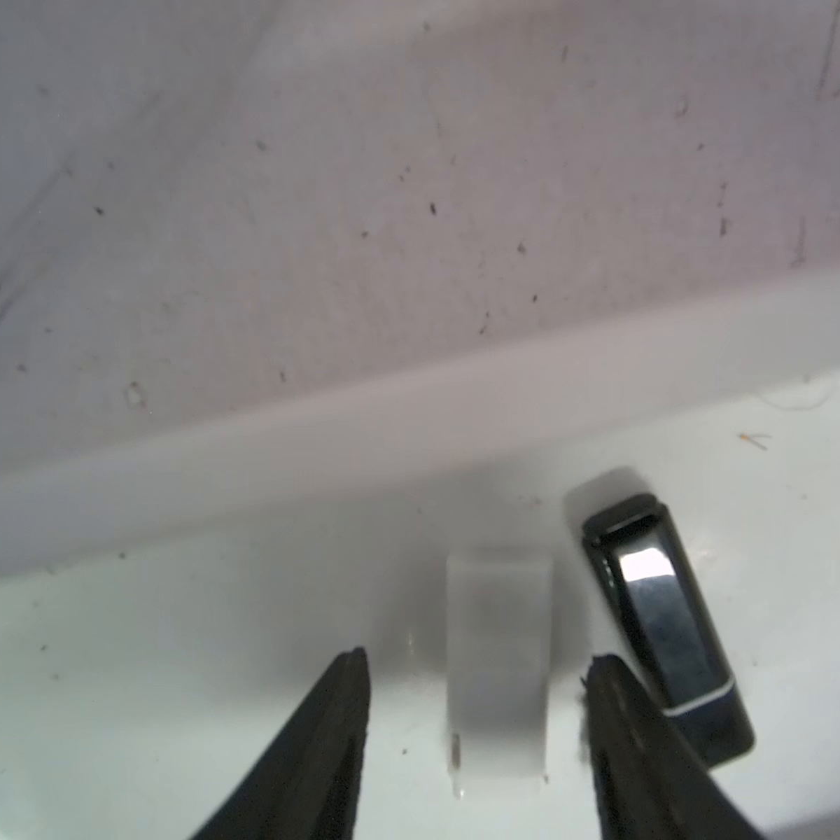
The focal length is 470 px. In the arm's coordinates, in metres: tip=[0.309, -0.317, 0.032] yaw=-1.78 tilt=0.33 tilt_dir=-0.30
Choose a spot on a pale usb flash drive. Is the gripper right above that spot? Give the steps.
Pale usb flash drive: at (498, 648)
Where the gripper would land: (487, 676)
Offset right in the picture ~ 0.003 m
Offset up in the picture ~ 0.006 m
Picture right, in the arm's axes = (cos(yaw), sin(yaw)) = (cos(-1.78), sin(-1.78)) = (-0.208, -0.978)
Picture up, in the arm's axes = (-sin(yaw), cos(yaw)) = (0.978, -0.208)
Move = offset right * picture right + offset up * picture up = 0.003 * (-0.208, -0.978) + 0.006 * (0.978, -0.208) = (0.005, -0.004) m
Target = tip + move = (0.309, -0.317) + (0.005, -0.004) = (0.314, -0.321) m
Distance to move = sqrt(0.005**2 + (-0.004)**2) = 0.006 m
Lined up (within 0.02 m)? 0.006 < 0.02, so yes
